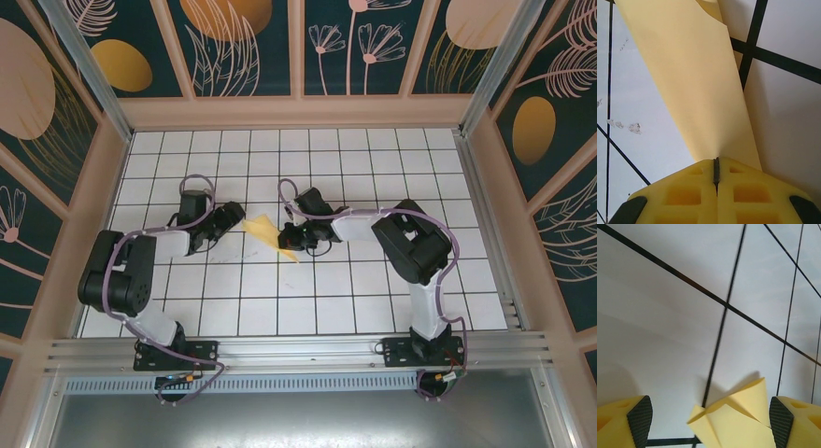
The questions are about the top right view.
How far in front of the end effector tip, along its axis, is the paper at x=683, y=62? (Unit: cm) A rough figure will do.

roughly 2 centimetres

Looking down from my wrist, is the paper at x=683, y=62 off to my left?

yes

